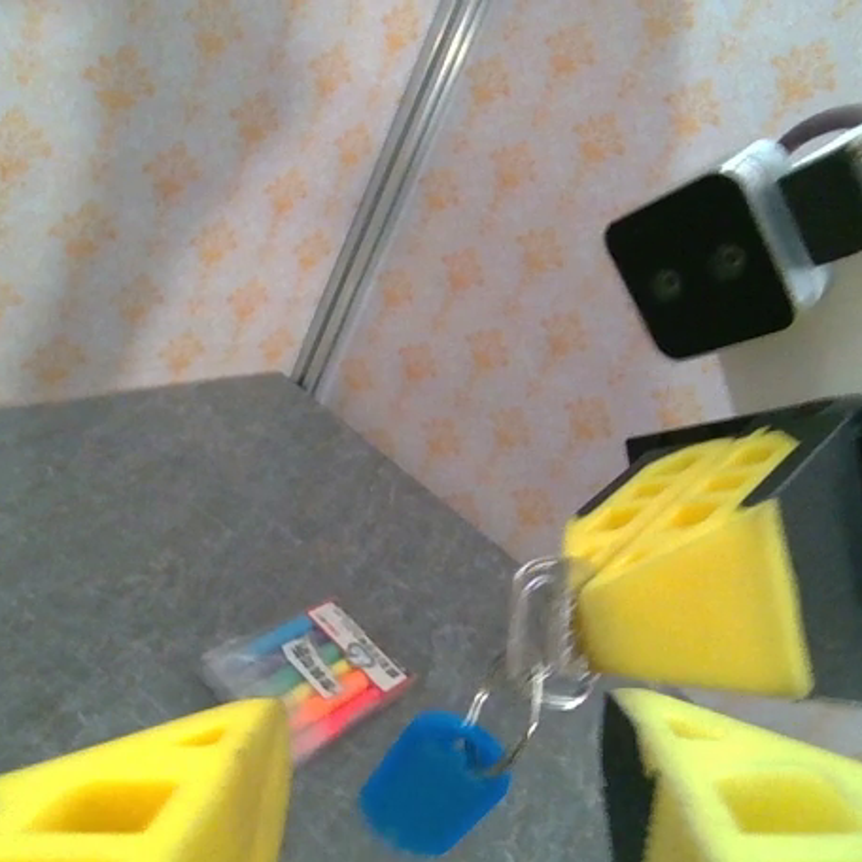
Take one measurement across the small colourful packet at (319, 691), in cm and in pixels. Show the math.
Actual size ≈ 9.3 cm
Edge pixels: (260, 633), (355, 725)
Size in the image = √((355 - 260)² + (725 - 633)²) = 132 px
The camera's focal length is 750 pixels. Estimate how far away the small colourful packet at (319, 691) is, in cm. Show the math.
Depth = focal length · actual size / size in the image = 750 · 9.3 / 132 = 52.8 cm
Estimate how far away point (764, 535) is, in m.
0.13
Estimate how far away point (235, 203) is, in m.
0.72
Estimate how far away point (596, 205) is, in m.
0.76
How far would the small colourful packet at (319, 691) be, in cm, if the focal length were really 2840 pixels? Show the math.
Depth = focal length · actual size / size in the image = 2840 · 9.3 / 132 = 200.1 cm
